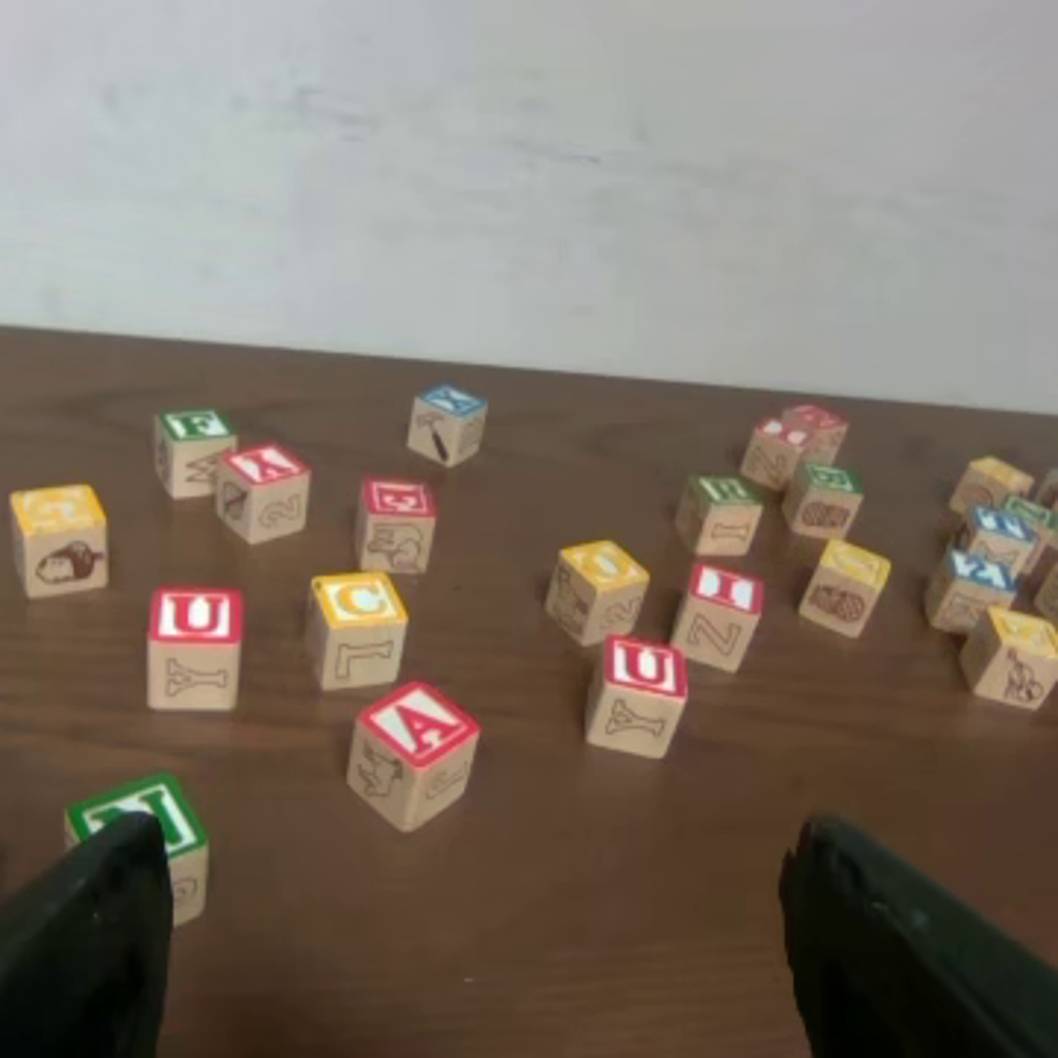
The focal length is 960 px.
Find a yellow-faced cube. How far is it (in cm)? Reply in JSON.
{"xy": [63, 559], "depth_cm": 36.0}
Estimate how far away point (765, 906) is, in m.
0.30
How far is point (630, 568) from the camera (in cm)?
40.3
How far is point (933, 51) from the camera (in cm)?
59.4
